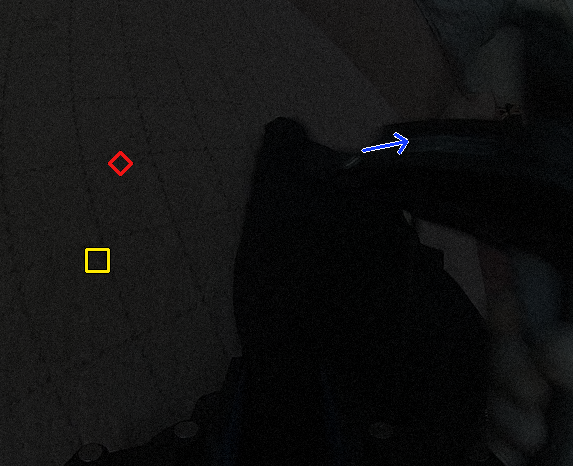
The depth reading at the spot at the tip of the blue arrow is 12.2 cm.
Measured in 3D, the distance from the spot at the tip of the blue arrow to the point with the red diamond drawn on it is 11.9 cm.
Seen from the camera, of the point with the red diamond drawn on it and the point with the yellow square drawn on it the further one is the point with the red diamond drawn on it.
